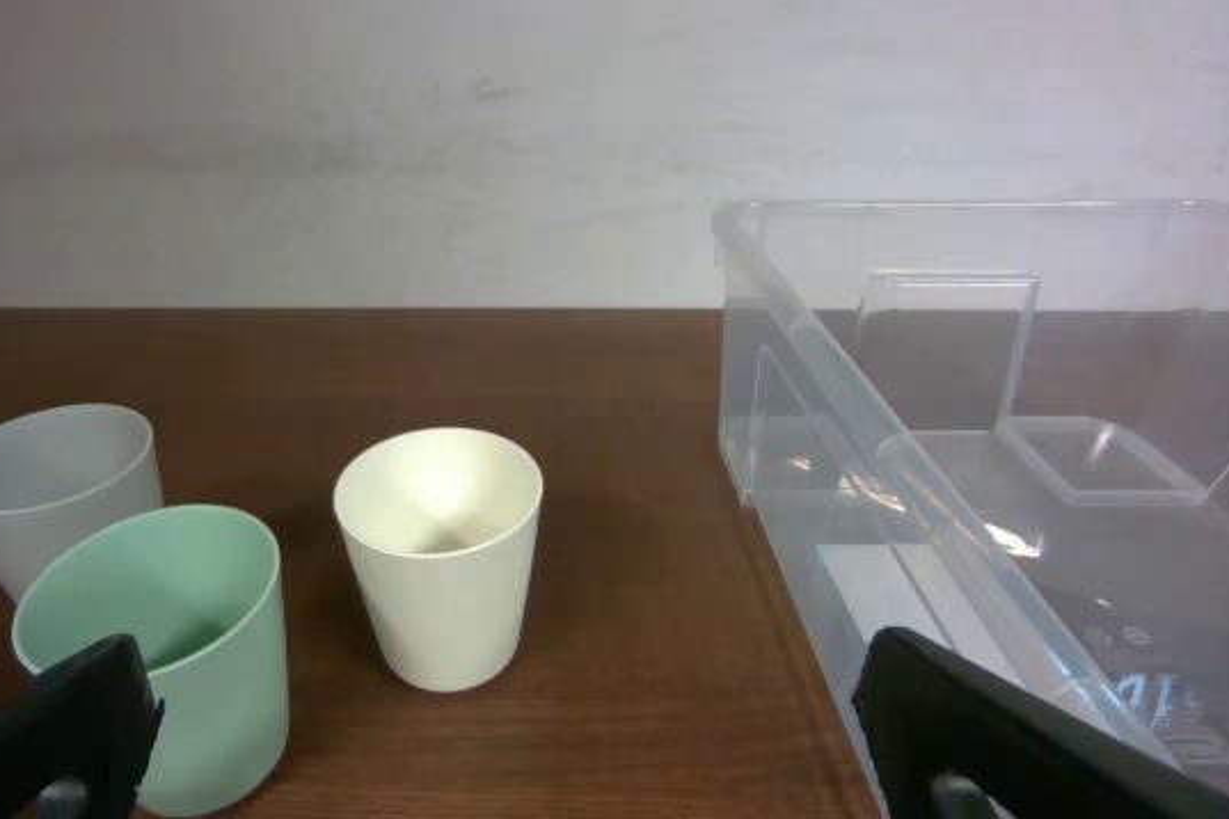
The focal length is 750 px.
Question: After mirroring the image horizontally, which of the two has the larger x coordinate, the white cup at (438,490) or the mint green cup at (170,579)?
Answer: The mint green cup

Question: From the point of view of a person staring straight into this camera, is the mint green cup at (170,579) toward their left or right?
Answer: Right

